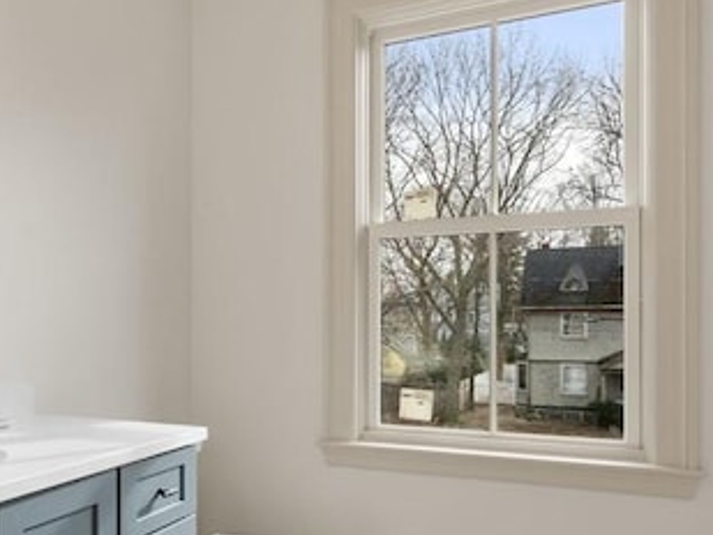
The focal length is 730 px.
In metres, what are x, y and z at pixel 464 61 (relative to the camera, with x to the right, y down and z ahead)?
(0.35, -0.69, 2.62)

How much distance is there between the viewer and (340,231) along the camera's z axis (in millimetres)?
2567

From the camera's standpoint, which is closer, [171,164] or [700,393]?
[700,393]

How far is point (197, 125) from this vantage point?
2.79m

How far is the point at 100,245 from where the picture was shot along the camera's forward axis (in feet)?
7.44

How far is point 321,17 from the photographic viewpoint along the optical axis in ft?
8.73

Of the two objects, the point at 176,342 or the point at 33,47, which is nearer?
the point at 33,47

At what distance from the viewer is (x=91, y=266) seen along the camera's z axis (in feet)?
7.28

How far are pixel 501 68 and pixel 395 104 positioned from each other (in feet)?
1.20

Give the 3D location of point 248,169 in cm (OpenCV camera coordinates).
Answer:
(-41, -36, 271)

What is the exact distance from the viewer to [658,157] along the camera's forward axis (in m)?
2.27

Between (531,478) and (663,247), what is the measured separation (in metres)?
0.78

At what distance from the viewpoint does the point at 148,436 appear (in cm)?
160

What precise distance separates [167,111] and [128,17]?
0.35 m

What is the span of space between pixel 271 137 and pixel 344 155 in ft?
0.98

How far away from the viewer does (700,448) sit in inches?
85.4

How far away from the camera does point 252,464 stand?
262 cm

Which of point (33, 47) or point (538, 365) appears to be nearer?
point (33, 47)

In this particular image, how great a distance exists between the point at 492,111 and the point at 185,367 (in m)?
1.41

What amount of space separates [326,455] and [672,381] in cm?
110

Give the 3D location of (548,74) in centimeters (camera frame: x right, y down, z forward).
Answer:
(60, -61, 252)
